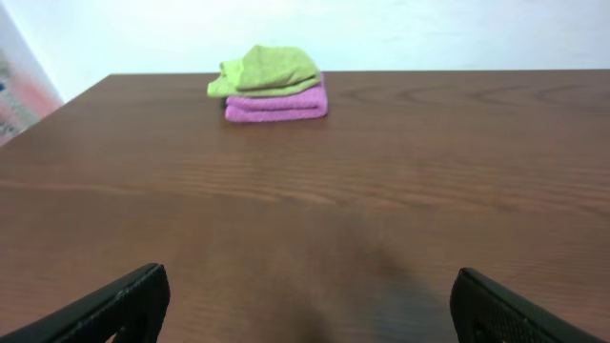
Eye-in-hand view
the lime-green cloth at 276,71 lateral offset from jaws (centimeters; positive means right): -4.7
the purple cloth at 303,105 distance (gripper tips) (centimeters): 38.9
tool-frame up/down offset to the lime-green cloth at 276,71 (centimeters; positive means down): -0.1
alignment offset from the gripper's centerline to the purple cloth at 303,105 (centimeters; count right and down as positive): [-0.6, 4.2]
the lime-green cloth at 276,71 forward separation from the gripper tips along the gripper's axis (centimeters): 42.2
